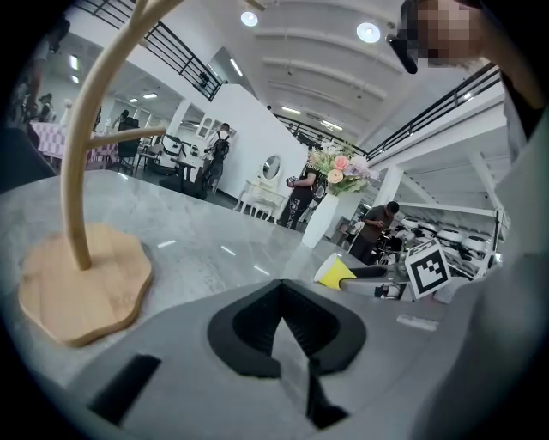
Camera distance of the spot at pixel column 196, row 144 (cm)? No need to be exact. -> Maybe 292 centimetres.
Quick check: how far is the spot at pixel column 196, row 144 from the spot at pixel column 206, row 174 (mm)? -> Around 2406 millimetres, point to point.
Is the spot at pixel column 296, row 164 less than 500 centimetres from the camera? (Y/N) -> Y.
